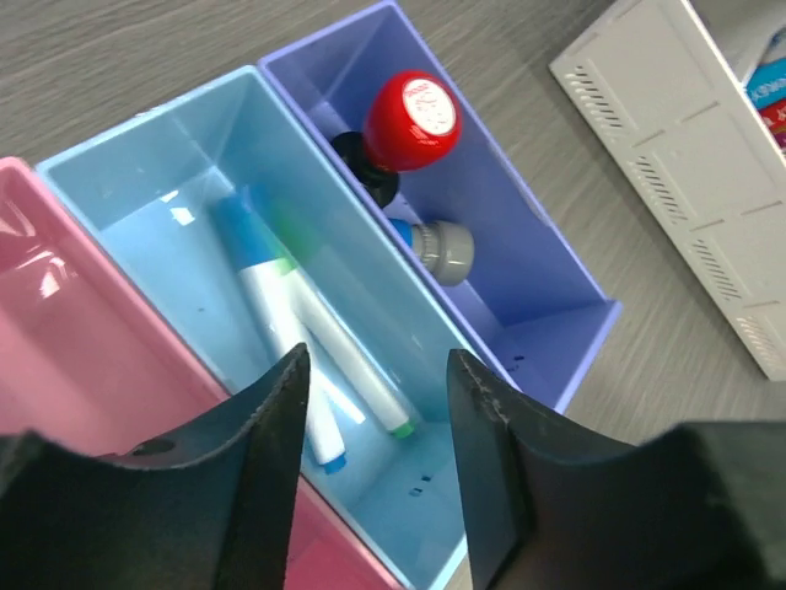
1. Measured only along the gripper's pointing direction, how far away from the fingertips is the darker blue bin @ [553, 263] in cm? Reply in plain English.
Approx. 7.4 cm.
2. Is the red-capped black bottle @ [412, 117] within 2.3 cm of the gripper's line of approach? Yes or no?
No.
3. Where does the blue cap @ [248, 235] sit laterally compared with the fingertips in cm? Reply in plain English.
That's 5.8 cm to the left.
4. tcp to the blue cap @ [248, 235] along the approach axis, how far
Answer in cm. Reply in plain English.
The blue cap @ [248, 235] is 7.0 cm ahead.
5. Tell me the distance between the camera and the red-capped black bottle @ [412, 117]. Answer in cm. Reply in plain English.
Close to 17.6 cm.
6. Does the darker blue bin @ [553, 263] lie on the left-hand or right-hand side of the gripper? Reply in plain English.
Right, that's it.
